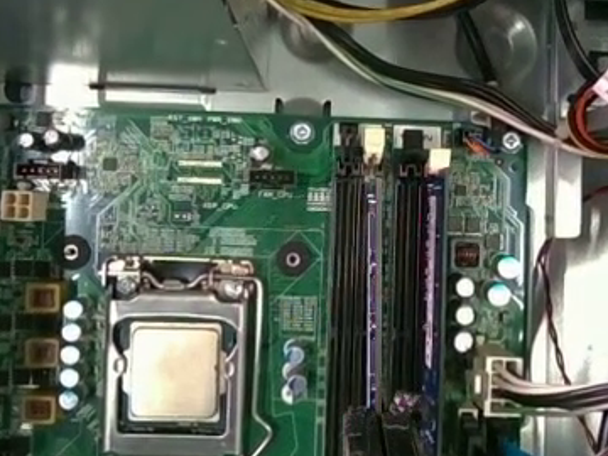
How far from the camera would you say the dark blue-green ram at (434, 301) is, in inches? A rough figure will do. About 9 inches.
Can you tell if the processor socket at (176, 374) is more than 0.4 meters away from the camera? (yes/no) No.
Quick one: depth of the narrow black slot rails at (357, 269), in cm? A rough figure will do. About 23 centimeters.
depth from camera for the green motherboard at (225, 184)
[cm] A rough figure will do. About 23 centimeters.
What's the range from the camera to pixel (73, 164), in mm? About 232 millimeters.
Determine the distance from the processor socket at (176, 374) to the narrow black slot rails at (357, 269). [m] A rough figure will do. About 0.07 meters.
